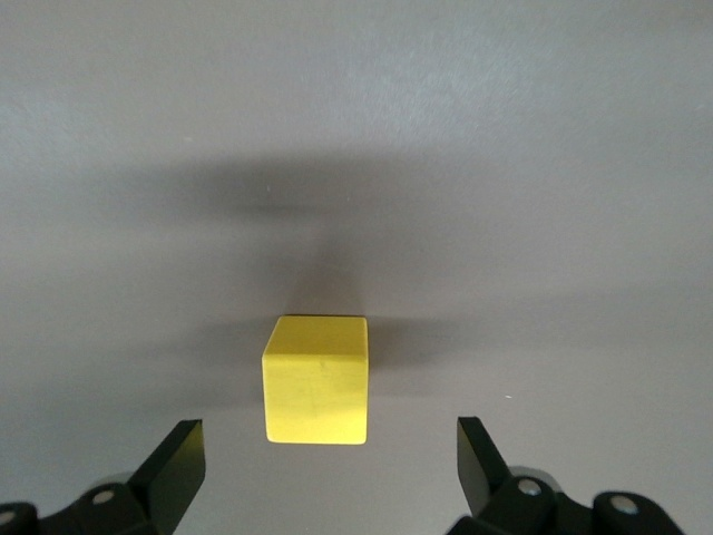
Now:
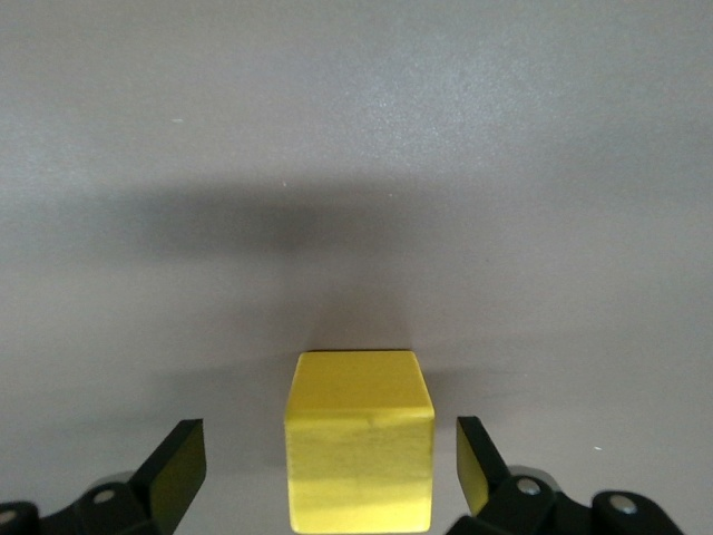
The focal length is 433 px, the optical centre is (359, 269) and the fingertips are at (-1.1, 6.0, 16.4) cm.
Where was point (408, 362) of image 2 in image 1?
[359, 324]
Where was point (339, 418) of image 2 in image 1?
[301, 361]
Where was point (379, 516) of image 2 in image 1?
[329, 432]
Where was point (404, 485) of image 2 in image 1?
[347, 410]
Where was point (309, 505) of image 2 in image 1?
[279, 422]
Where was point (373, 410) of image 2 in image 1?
[325, 356]
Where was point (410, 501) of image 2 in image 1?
[351, 421]
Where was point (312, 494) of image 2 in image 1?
[281, 414]
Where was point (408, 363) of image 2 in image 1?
[358, 325]
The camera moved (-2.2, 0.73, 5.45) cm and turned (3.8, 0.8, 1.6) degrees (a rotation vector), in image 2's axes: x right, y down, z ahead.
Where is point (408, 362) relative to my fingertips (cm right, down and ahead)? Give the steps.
Same point in image 1: (359, 324)
Lens distortion: small
With the camera's turn undone = (359, 324) rotated by (-3.8, -0.8, -1.6) degrees = (355, 354)
Parallax in x = 355 - 408 = -53 px
Pixels from centre = 355 - 359 = -4 px
Depth = (focal length * move right - pixels from centre * move ahead) / parallax = (433 * (-2.2) - (-4) * 5.45) / (-53) = (-952.6 - (-21.8)) / (-53) = -930.8 / (-53) = 17.6 cm
Right of the camera = (x - centre x) * depth / focal length = (408 - 359) * 17.6 / 433 = 2.0 cm
Down from the camera = (y - centre y) * depth / focal length = (362 - 269) * 17.6 / 433 = 3.8 cm
Offset = (right, down, depth) - fingertips = (2.0, 3.8, 17.6) - (-1.1, 6.0, 16.4) = (3.1, -2.2, 1.2) cm
Is that point where the fingertips would close? no
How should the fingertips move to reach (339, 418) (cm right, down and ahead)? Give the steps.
Same point in image 1: (301, 361)
Lens distortion: small
With the camera's turn undone = (301, 361) rotated by (-3.8, -0.8, -1.6) degrees = (297, 393)
Parallax in x = 297 - 339 = -42 px
Pixels from centre = 297 - 359 = -62 px
Depth = (focal length * move right - pixels from centre * move ahead) / parallax = (433 * (-2.2) - (-62) * 5.45) / (-42) = (-952.6 - (-337.9)) / (-42) = -614.7 / (-42) = 14.6 cm
Right of the camera = (x - centre x) * depth / focal length = (339 - 359) * 14.6 / 433 = -0.7 cm
Down from the camera = (y - centre y) * depth / focal length = (418 - 269) * 14.6 / 433 = 5.0 cm
Offset = (right, down, depth) - fingertips = (-0.7, 5.0, 14.6) - (-1.1, 6.0, 16.4) = (0.4, -1.0, -1.8) cm
Is that point where the fingertips would close? maybe
